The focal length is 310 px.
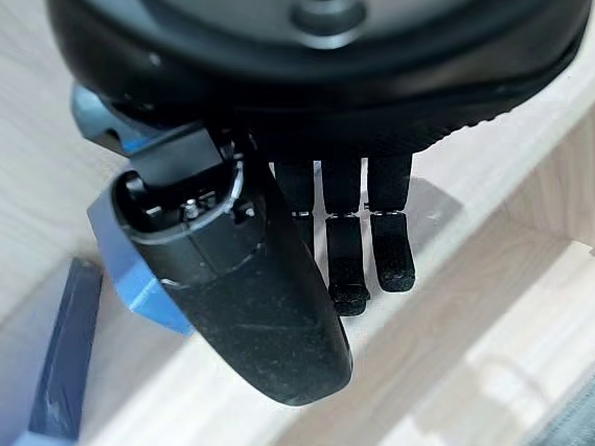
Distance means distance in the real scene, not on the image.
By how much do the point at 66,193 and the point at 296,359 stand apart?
1.212 ft

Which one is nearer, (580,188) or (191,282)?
(191,282)

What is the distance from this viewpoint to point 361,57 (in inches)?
2.04

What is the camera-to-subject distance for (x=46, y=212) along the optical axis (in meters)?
0.34

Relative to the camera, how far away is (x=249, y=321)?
6.6cm

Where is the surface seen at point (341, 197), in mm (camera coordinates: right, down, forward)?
(20, -11, 144)

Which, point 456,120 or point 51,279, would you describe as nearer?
point 456,120

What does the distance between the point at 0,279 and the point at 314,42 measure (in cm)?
44.3

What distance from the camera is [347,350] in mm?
88

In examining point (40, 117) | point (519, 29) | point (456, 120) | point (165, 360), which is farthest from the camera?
point (40, 117)

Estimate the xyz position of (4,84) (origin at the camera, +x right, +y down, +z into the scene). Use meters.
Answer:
(-0.264, -0.125, 0.288)

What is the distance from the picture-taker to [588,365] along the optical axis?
33.6 centimetres

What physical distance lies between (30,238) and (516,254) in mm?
605

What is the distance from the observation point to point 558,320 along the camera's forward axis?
1.224ft

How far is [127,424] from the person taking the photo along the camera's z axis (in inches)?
7.10

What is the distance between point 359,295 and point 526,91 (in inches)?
3.52

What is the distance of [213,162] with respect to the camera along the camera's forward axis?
57mm

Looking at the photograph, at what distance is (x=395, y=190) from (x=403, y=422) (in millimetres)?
378

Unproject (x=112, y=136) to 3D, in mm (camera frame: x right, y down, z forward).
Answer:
(-36, -17, 62)

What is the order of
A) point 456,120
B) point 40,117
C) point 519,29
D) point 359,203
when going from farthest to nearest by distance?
point 40,117 > point 359,203 > point 456,120 > point 519,29

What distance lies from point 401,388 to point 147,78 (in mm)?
464

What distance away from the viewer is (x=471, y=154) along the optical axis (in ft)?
0.55

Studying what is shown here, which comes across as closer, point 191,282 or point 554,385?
point 191,282
